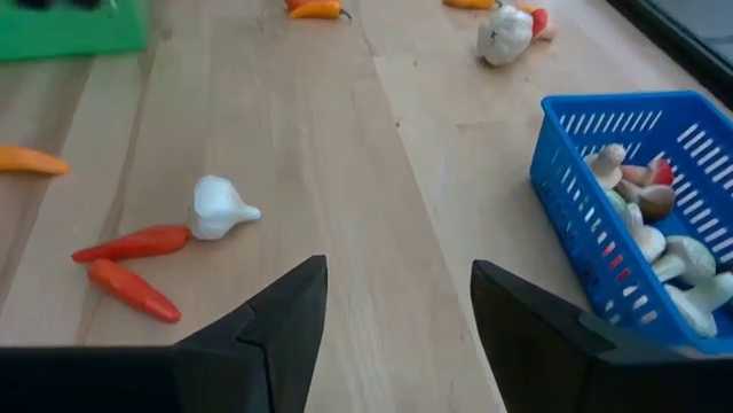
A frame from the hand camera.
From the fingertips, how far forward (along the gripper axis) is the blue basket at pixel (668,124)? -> approximately 15.5 centimetres
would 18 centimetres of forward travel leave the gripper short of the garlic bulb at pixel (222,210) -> no
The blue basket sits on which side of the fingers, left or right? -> right
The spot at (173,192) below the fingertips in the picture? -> no
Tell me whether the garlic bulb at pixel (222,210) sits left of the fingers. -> yes
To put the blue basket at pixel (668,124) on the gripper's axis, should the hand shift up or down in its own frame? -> up
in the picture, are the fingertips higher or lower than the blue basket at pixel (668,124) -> lower
